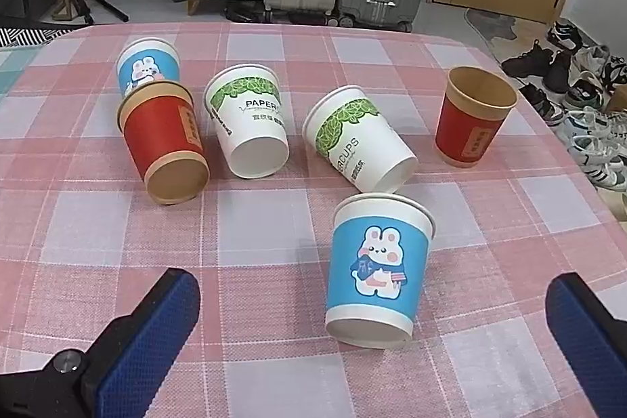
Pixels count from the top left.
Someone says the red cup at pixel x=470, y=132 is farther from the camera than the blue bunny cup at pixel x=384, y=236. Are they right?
Yes
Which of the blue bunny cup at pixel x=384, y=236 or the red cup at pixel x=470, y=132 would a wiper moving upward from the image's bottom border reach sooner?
The blue bunny cup
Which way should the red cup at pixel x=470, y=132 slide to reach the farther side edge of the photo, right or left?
Left
